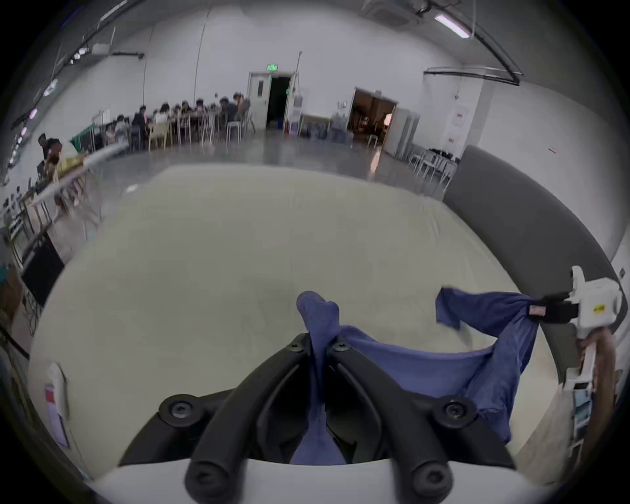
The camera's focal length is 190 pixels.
1. Need depth of the point at [427, 342] from the camera. Give it in mm. A rough figure will do. Return JSON.
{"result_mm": 359}
2. Find the depth of the point at [413, 306]. Give it in mm. A rough figure will do. Return JSON.
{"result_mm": 434}
3. Quick one: depth of the point at [200, 113] (mm)? A rough figure will do. Return JSON.
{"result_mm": 2930}
